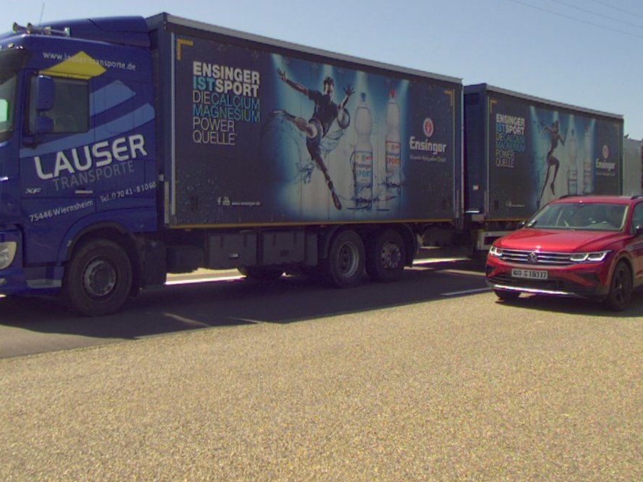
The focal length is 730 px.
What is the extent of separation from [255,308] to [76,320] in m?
2.51

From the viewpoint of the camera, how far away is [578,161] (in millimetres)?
19449

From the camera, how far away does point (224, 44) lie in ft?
34.2

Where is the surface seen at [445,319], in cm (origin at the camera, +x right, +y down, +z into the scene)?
(154, 94, 965)

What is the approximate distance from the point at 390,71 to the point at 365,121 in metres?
1.25

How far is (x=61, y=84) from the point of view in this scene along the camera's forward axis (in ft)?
32.8

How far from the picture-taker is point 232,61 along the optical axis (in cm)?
1057

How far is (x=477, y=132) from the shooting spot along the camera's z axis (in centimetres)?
1630

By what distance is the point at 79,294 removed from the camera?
344 inches

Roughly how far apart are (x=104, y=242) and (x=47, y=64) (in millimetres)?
2244

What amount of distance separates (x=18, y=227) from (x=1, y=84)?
206 cm

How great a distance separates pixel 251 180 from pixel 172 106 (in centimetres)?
179

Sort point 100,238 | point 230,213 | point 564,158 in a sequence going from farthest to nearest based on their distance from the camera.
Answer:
1. point 564,158
2. point 230,213
3. point 100,238

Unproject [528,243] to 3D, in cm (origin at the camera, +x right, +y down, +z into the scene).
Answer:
(297, 3, 1121)

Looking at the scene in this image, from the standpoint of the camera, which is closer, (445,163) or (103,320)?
(103,320)

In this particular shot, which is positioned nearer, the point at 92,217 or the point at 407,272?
the point at 92,217

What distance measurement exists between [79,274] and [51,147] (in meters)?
1.54

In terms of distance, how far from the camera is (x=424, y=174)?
14446 millimetres

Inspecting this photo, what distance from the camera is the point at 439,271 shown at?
15.9 m

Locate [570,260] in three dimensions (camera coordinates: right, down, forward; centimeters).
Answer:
(343, 25, 1089)

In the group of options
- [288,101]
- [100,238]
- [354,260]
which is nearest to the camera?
[100,238]

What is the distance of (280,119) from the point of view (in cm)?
1136
